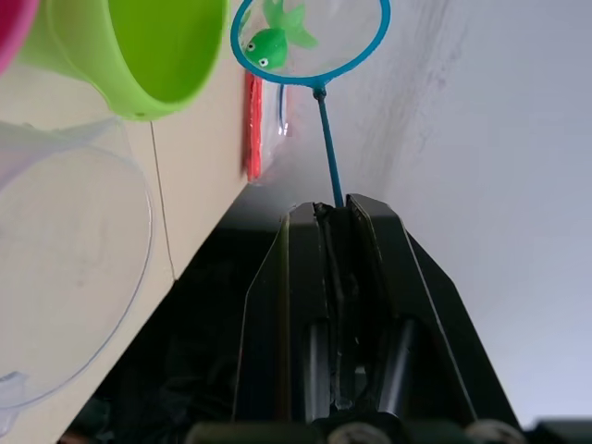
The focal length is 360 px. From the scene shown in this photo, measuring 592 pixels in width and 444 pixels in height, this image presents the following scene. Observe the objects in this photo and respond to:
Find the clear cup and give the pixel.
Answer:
[65,268]

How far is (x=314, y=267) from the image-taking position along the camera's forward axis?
0.066 metres

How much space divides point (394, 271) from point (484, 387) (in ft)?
0.079

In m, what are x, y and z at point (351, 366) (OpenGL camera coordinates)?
(0.010, -0.028, -0.069)

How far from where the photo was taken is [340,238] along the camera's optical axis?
3.05 inches

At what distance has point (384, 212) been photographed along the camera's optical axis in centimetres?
7.7

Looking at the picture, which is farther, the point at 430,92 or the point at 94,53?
the point at 430,92

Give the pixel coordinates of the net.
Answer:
[310,42]

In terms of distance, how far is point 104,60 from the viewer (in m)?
0.146

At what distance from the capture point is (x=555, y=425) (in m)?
0.060

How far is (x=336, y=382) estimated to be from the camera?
68 mm

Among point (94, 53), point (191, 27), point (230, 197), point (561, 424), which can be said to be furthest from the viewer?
point (230, 197)

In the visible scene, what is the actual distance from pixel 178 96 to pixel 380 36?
4.20 inches

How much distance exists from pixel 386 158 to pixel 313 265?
72.6 cm

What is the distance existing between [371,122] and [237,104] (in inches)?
13.10

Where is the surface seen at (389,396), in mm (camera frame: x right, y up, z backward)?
(17, -32, -65)

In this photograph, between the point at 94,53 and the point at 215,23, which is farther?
the point at 215,23

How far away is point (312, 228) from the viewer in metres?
0.074

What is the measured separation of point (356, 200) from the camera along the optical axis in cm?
8.4
